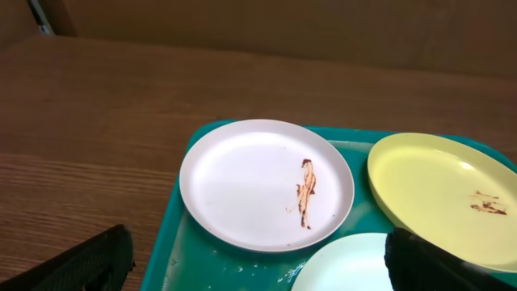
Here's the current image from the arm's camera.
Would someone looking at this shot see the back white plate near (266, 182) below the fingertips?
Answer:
No
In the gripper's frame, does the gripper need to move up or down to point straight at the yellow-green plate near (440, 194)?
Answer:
Down
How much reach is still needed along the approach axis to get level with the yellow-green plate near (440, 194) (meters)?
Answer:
Approximately 0.175 meters
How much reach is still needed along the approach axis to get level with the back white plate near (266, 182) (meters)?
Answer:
Approximately 0.177 meters
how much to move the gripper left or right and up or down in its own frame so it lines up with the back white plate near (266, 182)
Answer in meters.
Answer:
Right: 0.009 meters / down: 0.094 meters
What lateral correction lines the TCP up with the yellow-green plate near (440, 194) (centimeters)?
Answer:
Right: 21.0 centimeters
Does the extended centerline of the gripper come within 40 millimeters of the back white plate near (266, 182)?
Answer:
No
